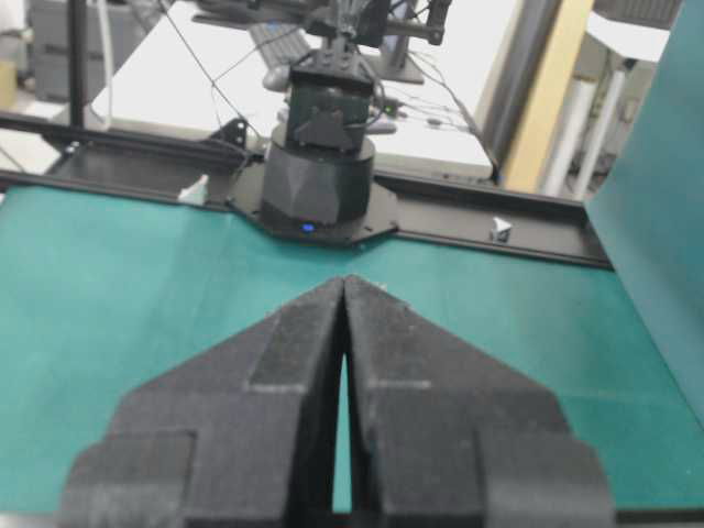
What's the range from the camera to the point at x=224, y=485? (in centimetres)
7.8 centimetres
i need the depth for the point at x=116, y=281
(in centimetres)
65.1 centimetres
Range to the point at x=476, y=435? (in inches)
3.1 inches
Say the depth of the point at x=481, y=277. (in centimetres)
75.3 centimetres
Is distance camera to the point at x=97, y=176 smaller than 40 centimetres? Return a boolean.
False
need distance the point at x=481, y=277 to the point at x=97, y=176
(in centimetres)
44.6 centimetres
